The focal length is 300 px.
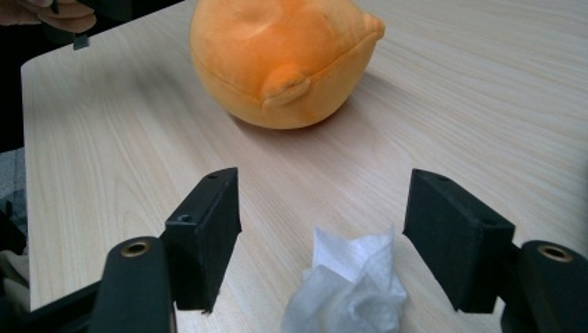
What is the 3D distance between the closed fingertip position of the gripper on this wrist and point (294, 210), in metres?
0.090

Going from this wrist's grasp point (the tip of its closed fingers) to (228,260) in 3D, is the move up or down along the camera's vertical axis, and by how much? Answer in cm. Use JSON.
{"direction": "down", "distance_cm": 2.1}

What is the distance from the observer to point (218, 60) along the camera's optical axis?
0.650ft

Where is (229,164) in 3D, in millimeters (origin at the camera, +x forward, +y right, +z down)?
(235, -50, -2)

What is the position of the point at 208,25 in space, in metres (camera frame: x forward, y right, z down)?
(0.201, -0.057, -0.094)

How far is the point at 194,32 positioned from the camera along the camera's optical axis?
8.33 inches

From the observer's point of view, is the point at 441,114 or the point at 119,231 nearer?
the point at 119,231

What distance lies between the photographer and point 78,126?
0.303 metres

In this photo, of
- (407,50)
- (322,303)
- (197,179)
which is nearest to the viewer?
(322,303)

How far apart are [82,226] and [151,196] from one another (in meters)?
0.051

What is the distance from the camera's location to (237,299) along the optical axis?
0.543ft

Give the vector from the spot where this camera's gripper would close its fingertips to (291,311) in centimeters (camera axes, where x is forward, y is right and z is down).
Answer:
(0.3, -1.0, 4.9)

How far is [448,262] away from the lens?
0.079 m

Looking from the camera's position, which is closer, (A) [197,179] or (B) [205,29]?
(B) [205,29]

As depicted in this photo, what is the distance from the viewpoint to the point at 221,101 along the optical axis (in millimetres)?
221

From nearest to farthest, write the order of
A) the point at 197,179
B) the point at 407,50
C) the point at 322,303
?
the point at 322,303 < the point at 197,179 < the point at 407,50

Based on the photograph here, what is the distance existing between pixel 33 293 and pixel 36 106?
0.256m

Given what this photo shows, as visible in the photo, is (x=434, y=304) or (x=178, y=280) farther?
(x=434, y=304)

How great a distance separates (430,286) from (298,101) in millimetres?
131

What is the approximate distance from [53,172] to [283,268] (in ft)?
0.747

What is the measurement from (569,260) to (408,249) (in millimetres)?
112

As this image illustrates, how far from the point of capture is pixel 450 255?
79 mm

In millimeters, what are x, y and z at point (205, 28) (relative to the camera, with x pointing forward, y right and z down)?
(202, -59, -93)

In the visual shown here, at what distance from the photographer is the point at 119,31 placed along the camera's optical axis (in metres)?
0.468

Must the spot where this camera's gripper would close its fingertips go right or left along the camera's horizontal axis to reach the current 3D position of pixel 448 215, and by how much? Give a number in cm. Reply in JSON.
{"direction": "right", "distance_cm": 3.2}

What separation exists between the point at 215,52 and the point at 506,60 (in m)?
0.258

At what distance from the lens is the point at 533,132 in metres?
0.213
